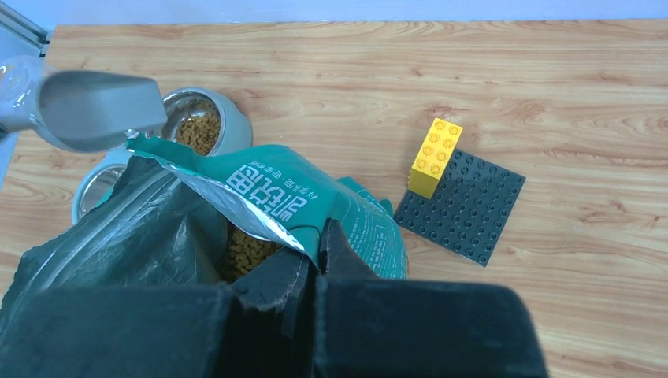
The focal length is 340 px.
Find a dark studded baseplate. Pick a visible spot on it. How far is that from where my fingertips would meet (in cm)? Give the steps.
Where the fingertips would meet: at (317, 228), depth ≈ 14.9 cm
Dark studded baseplate: at (458, 220), depth ≈ 43.5 cm
Forward = object depth − fingertip depth = 43.5 − 14.9 = 28.6 cm
Right of the fingertips ≈ 17.0 cm
Down from the fingertips ≈ 2.5 cm
Straight-line distance = √(forward² + right² + down²) = √(28.6² + 17.0² + 2.5²) = 33.4 cm
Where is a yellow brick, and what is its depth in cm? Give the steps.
Location: (443, 134)
Edge pixels: (419, 151), (446, 163)
Span in pixels = √((446 − 419)² + (163 − 151)²) = 30 px
Real span ≈ 3.1 cm
Depth = focal length × real span ÷ span in pixels = 340 × 3.1 ÷ 30 = 35.1 cm
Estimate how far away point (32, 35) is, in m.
0.678
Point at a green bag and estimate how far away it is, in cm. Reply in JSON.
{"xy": [274, 194], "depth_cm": 12.6}
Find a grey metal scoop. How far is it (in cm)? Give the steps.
Location: (96, 104)
Edge pixels: (100, 151), (103, 73)
Span in pixels = √((103 − 100)² + (151 − 73)²) = 78 px
Real span ≈ 8.3 cm
Depth = focal length × real span ÷ span in pixels = 340 × 8.3 ÷ 78 = 36.2 cm
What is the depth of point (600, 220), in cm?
41.3
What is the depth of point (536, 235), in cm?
42.3
